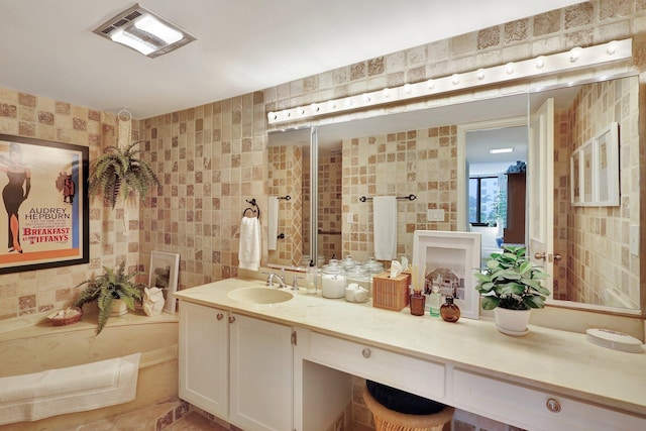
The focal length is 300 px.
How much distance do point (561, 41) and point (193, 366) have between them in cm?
263

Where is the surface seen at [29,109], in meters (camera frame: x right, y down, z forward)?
(-2.28, -0.82, 2.32)

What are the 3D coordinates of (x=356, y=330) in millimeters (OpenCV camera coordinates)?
(149, 508, 1321)

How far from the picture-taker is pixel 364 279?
186cm

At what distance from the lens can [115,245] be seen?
2.88 m

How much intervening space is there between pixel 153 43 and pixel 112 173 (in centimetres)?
155

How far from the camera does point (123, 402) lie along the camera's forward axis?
6.31 ft

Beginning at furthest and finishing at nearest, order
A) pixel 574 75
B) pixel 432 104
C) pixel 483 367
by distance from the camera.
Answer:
1. pixel 432 104
2. pixel 574 75
3. pixel 483 367

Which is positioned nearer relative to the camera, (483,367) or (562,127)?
(483,367)

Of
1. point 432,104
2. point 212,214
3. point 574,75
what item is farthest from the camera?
point 212,214

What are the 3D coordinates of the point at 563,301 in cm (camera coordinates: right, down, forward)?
(110, 39, 136)

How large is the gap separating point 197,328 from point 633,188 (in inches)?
90.1

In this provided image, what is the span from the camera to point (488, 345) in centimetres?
119

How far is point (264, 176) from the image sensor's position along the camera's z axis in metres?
2.29

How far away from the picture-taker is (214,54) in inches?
68.2

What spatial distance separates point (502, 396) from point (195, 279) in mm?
2388

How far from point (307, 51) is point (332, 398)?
6.54 feet

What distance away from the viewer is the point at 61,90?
88.6 inches

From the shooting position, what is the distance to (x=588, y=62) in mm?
1293

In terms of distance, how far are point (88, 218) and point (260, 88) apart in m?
1.96

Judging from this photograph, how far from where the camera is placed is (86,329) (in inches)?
91.2

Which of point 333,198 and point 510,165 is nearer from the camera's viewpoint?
point 510,165

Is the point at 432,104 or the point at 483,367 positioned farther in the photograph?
the point at 432,104
